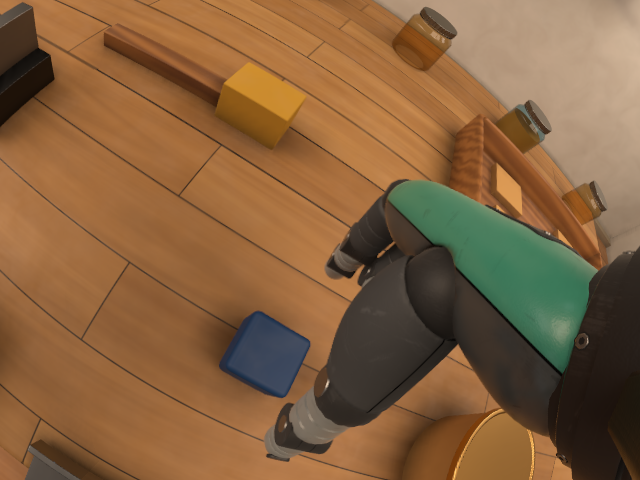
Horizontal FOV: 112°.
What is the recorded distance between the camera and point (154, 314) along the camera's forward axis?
0.275 meters

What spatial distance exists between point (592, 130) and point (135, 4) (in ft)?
12.297

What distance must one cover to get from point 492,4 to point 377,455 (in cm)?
314.0

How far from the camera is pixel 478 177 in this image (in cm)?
46.3

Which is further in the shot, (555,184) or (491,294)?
(555,184)

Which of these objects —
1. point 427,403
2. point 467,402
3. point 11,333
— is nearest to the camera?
point 11,333

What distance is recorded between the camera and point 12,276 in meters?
0.217

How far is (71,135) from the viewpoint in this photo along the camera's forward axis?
11.46 inches

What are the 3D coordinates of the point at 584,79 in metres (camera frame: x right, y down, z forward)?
(2.452, -1.488, 2.073)

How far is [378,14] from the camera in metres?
0.749

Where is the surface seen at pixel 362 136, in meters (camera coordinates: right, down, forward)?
(0.067, -0.162, 0.493)

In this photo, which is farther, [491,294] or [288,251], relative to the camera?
[288,251]

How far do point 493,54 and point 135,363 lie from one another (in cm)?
328.7

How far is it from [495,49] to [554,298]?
3.238 metres

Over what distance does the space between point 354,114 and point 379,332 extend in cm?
47.4

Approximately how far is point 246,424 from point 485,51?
3.245m

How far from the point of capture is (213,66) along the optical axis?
0.420 meters

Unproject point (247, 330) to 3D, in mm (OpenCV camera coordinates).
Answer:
(-61, 76, 262)

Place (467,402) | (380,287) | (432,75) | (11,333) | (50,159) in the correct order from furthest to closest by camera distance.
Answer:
(432,75)
(467,402)
(50,159)
(11,333)
(380,287)

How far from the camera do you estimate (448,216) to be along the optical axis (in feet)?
0.337

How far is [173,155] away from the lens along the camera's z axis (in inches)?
13.49

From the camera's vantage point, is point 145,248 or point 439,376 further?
point 439,376

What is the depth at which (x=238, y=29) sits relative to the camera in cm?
47.7
